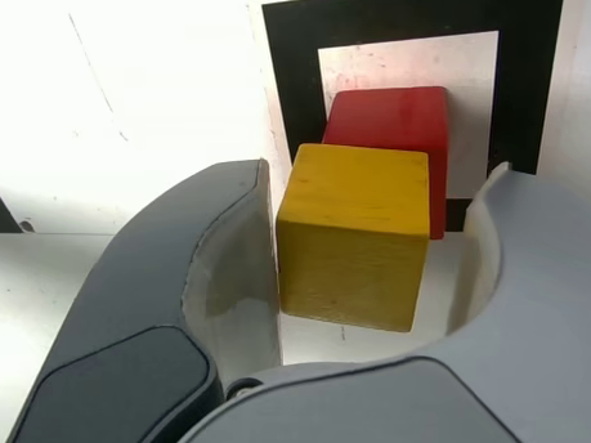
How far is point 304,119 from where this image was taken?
0.672ft

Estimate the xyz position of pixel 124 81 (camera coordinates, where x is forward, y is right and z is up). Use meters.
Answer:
(0.208, -0.073, 0.059)

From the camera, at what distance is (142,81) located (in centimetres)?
20.7

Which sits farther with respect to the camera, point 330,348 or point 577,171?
point 330,348

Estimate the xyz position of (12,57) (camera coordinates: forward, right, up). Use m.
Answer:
(0.210, -0.124, 0.072)

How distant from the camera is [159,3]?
184 mm

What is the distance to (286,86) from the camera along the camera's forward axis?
0.197 m

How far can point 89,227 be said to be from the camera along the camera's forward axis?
27.1 cm

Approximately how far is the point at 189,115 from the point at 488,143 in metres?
0.122

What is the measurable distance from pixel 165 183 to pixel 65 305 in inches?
5.67

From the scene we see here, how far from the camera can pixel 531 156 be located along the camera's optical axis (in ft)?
0.650

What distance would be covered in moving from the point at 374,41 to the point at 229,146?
3.00 inches

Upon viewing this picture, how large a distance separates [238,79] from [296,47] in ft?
0.090

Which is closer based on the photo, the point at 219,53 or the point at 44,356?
the point at 219,53

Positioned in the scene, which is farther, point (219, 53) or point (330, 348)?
point (330, 348)

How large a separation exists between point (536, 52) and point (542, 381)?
14.5 cm

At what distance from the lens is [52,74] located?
0.212m

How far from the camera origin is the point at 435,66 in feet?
0.597

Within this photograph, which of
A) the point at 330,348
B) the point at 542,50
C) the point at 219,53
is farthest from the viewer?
the point at 330,348

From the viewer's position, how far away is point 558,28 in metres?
0.167

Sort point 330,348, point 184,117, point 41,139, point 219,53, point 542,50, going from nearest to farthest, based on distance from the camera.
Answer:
point 542,50, point 219,53, point 184,117, point 41,139, point 330,348

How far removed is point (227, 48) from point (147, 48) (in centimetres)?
3.4

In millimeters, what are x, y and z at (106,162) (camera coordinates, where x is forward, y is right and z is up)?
(239, -92, 29)
